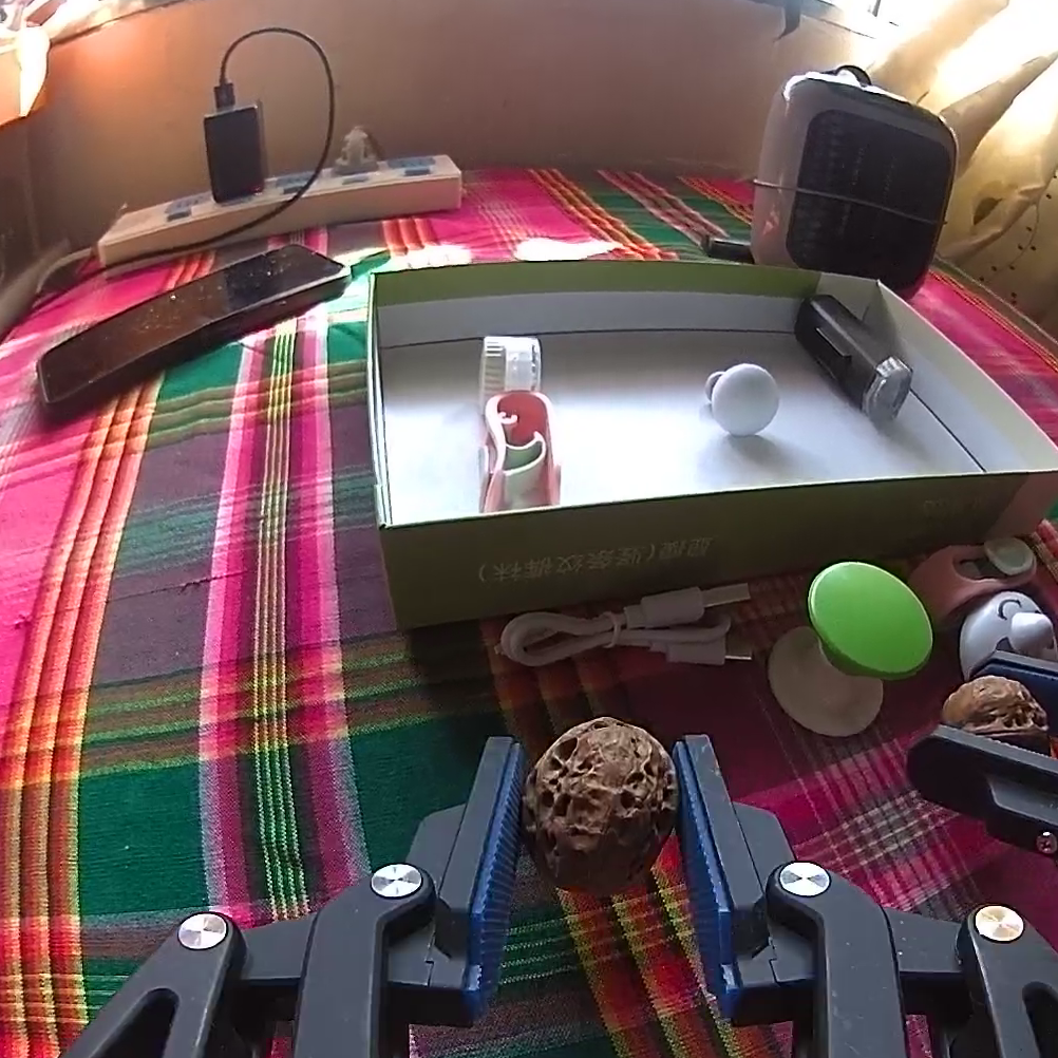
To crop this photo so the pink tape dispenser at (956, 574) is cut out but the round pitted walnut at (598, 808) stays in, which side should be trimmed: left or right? right
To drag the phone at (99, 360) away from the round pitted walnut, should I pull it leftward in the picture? yes
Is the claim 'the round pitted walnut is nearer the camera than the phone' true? yes
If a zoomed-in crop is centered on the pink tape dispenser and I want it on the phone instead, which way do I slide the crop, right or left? left
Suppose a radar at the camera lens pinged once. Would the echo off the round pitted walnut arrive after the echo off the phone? no
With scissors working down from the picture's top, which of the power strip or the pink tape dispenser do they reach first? the power strip
